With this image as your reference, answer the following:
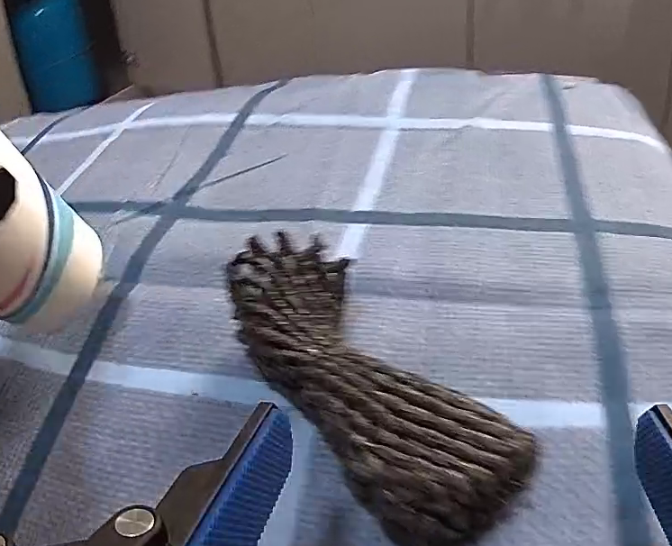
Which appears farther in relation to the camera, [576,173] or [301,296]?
[576,173]

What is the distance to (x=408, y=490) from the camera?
0.13 metres

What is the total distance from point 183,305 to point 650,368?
7.49 inches

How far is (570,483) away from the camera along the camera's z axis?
0.484 feet

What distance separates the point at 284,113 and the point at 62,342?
8.41 inches

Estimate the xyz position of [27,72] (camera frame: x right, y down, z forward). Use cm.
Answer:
(-107.9, -64.8, 158.7)

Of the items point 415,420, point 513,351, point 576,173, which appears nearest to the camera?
point 415,420

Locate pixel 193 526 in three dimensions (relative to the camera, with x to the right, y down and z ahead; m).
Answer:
(-0.025, 0.040, 0.082)

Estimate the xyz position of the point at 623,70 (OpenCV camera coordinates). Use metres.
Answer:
(0.535, -0.395, 0.912)

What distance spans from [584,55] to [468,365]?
979mm

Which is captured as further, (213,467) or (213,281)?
(213,281)

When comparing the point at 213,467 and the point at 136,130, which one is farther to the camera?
the point at 136,130

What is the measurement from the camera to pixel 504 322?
20.2cm

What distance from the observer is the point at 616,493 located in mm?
141

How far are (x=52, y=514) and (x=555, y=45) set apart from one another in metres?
1.09

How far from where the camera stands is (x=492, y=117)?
0.33 meters

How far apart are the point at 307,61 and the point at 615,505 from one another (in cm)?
138.4

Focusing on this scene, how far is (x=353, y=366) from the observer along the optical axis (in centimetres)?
16.7

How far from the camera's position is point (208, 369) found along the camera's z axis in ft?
0.68

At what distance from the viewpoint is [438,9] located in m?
1.07

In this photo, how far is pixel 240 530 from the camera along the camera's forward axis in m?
0.09

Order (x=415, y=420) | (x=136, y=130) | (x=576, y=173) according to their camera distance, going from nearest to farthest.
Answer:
(x=415, y=420)
(x=576, y=173)
(x=136, y=130)

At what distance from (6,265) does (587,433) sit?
0.21 metres
